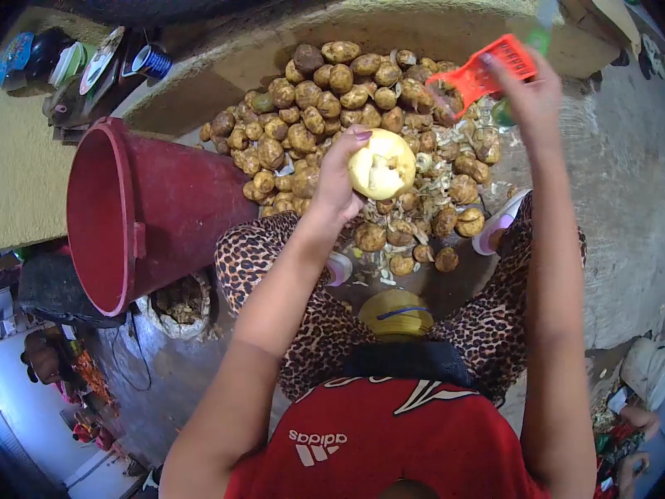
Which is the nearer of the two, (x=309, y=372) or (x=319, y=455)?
(x=319, y=455)

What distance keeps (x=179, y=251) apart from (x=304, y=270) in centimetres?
36.0

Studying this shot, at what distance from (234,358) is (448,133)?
707 millimetres

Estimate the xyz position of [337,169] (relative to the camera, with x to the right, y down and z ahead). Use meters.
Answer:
(0.005, -0.083, 0.258)

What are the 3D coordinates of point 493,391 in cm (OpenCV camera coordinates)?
(25.3, 22.5, 30.2)

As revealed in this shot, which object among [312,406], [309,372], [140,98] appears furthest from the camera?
[140,98]

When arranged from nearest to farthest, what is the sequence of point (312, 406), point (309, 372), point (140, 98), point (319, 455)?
point (319, 455), point (312, 406), point (309, 372), point (140, 98)

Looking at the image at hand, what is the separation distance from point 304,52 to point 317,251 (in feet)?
1.56

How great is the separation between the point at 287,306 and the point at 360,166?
0.597 feet

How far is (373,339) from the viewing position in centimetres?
44.7

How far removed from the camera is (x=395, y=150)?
23.7cm

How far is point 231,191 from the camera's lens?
66.3 cm

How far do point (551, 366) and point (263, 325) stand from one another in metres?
0.34

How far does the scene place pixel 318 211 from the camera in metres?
0.29

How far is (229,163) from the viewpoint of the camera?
2.276 feet

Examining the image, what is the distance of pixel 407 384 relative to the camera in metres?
0.25

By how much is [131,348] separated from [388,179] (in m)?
1.73

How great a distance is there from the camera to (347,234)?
77.7cm

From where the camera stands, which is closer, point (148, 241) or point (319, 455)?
point (319, 455)

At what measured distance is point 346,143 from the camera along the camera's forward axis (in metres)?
0.24

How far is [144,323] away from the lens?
1080 millimetres

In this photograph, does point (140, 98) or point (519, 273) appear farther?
point (140, 98)

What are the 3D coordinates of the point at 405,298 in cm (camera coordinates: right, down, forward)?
(21.2, 14.3, 71.7)
